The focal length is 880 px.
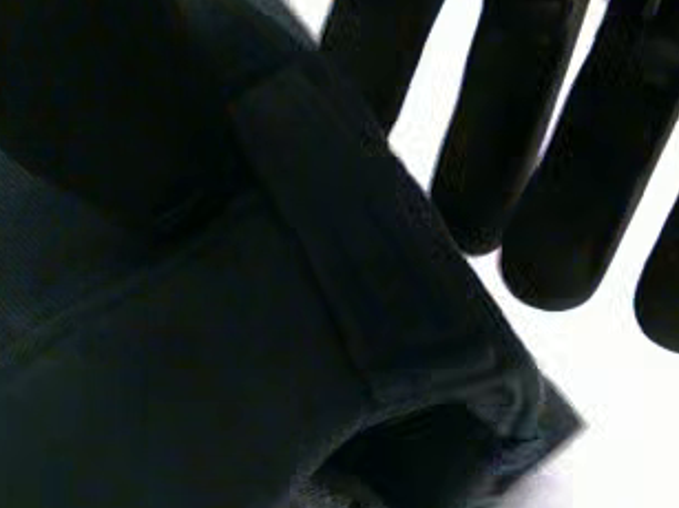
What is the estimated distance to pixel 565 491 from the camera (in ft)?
0.926

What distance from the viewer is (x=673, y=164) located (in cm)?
51.0

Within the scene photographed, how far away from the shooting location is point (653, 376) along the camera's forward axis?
0.350m

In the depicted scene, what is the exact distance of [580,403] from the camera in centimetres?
31.7

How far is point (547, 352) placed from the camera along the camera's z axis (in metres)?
0.327

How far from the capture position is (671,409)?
0.339 metres
